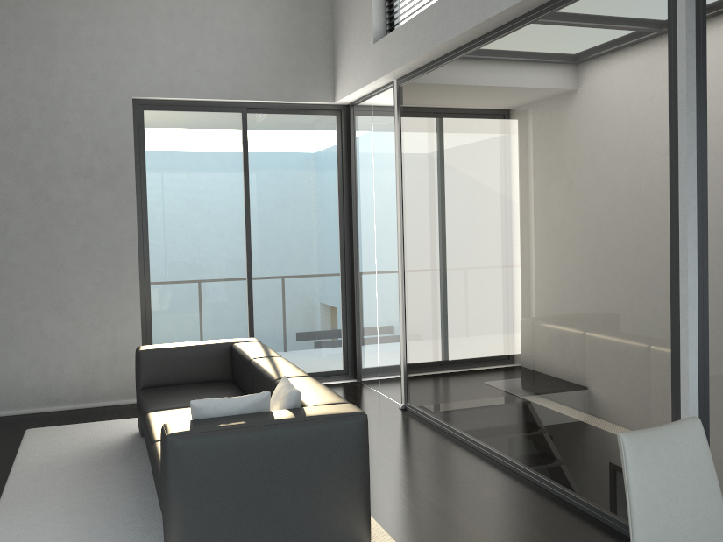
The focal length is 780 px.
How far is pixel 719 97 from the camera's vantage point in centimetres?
326

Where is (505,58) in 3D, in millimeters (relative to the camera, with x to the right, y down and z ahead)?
(860, -1273, 4610)

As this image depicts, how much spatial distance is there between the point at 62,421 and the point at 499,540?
4.04 m

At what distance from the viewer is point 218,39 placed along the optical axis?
7.04 meters

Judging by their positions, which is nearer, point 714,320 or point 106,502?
point 714,320

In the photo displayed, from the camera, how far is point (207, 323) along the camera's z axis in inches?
285

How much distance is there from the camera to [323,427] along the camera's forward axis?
352 centimetres

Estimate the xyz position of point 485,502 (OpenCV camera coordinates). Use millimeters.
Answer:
(673, 1259, 4239)

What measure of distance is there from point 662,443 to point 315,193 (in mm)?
5738

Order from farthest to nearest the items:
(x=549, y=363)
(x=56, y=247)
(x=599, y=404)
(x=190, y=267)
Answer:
(x=190, y=267)
(x=56, y=247)
(x=549, y=363)
(x=599, y=404)

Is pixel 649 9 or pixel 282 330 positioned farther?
pixel 282 330

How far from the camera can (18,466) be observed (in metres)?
5.14

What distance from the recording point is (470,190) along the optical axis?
16.8 ft

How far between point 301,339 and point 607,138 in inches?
174

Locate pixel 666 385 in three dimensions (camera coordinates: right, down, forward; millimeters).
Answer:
(1344, 506, 3407)

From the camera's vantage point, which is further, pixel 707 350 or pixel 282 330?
pixel 282 330

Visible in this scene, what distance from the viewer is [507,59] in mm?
4580

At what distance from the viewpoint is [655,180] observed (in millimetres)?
3406

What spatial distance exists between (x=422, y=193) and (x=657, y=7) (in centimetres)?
273

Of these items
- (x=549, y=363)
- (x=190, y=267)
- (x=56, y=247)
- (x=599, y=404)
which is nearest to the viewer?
(x=599, y=404)

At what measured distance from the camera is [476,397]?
5185 mm

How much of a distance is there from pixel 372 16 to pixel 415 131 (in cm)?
111

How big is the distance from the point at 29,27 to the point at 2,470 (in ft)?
12.0
